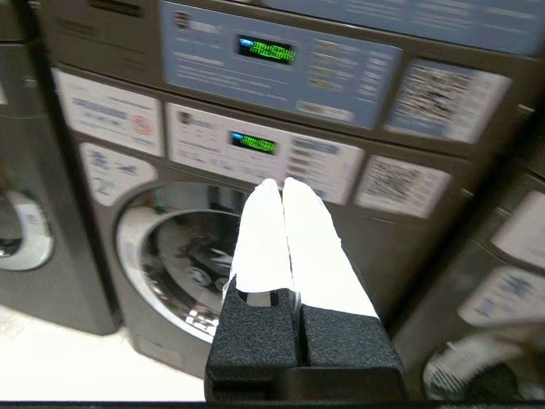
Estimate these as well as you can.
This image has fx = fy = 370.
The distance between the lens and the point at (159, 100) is fifty-two centimetres.
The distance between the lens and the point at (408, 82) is forty-three centimetres.
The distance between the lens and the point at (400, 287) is seventy centimetres.
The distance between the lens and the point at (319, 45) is forty-two centimetres.
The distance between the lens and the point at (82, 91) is fifty-five centimetres.
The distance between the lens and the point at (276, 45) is forty-three centimetres.
